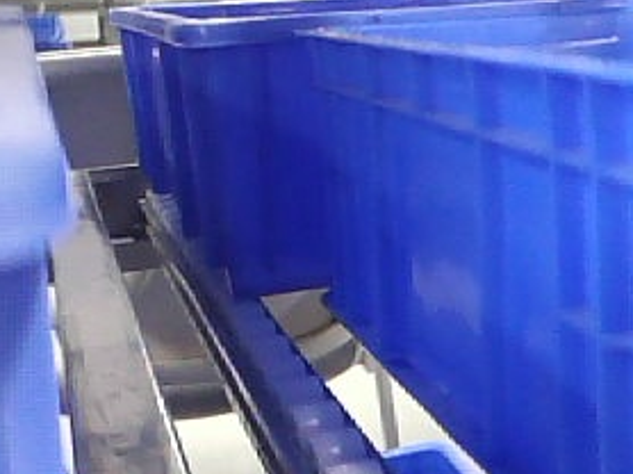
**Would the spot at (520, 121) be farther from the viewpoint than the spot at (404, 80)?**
No.

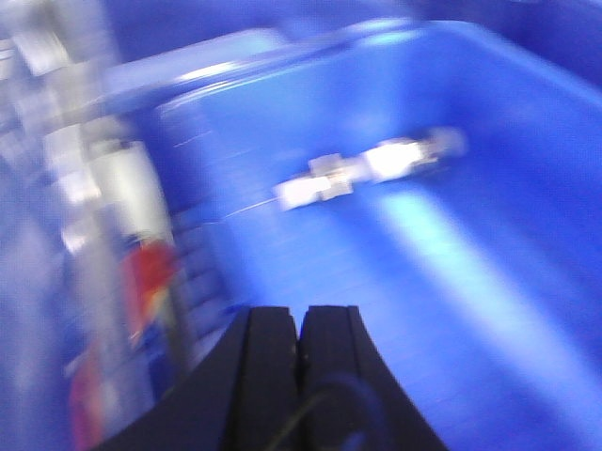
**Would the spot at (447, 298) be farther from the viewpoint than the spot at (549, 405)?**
Yes.

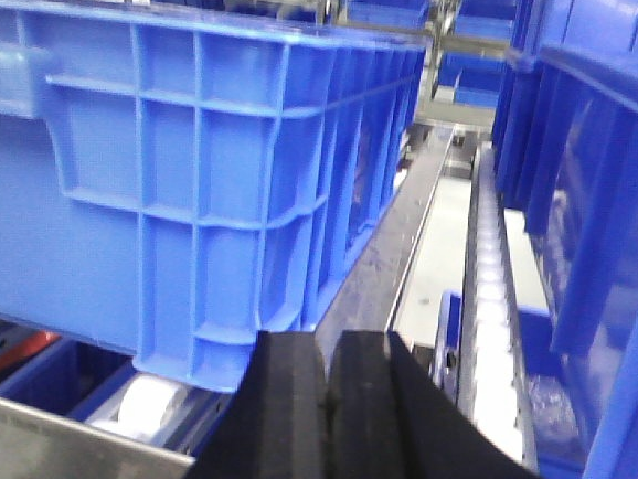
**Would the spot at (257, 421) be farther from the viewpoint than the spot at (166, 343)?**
No.

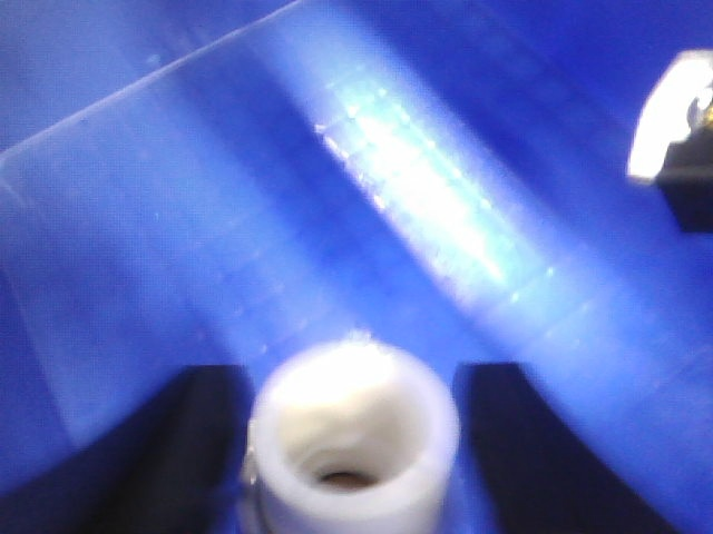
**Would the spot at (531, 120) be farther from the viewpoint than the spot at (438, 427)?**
Yes.

